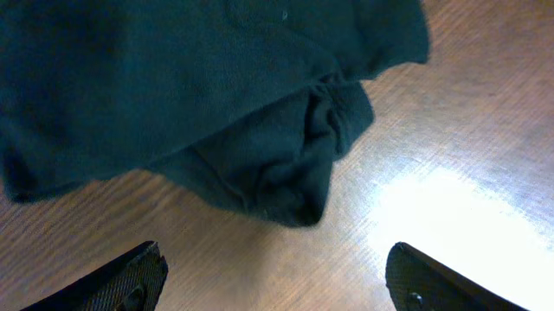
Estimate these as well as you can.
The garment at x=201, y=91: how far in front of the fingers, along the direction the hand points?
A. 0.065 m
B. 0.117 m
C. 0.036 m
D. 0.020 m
A
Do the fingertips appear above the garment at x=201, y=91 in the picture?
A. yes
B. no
B
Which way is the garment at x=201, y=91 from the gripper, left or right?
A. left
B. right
A
